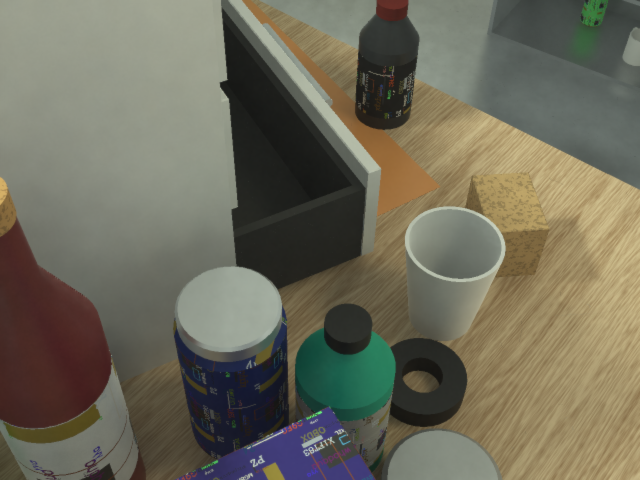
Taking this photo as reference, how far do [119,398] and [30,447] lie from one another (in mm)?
59

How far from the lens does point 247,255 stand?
0.677m

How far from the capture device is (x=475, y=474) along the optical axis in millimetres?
594

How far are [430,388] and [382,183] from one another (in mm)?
232

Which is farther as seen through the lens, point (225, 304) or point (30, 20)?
point (225, 304)

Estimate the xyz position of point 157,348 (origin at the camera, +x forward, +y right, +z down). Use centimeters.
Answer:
(67.1, -12.8, 8.5)

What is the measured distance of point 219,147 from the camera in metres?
0.554

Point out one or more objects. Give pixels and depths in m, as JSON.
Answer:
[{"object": "cup", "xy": [450, 255], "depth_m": 0.713}]

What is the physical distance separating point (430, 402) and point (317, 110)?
0.261 metres

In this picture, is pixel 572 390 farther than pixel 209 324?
Yes

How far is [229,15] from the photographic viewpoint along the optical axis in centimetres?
84.5

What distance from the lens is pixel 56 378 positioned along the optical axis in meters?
0.460

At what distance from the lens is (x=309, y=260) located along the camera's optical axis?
2.369 ft

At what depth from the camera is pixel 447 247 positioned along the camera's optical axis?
2.322 ft

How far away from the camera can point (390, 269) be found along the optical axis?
0.760 meters

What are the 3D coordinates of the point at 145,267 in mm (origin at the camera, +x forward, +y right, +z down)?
(599, -123, 19)

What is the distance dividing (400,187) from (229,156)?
27.8 centimetres

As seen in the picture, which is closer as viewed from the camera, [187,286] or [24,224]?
[24,224]
